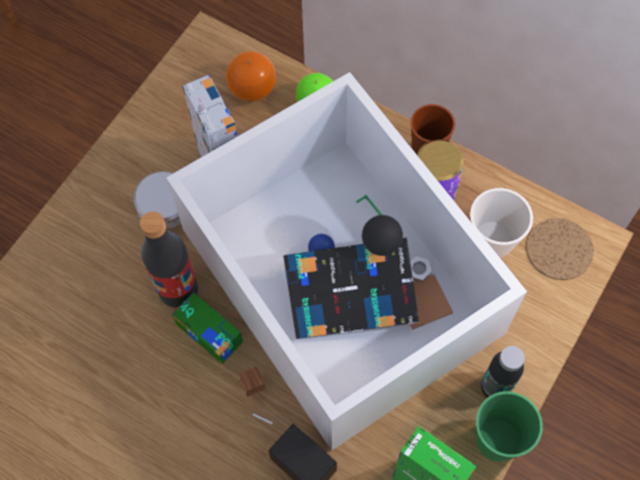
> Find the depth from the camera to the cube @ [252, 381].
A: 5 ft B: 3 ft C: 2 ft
A
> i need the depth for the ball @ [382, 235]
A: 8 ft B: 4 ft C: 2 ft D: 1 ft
B
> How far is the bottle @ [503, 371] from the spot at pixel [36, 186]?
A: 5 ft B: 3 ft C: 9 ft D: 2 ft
A
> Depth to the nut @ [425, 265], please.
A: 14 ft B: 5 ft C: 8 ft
B
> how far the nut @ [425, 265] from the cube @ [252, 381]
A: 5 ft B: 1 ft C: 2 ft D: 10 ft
B
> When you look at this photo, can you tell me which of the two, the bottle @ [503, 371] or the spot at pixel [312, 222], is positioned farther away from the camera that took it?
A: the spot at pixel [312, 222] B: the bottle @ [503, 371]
A
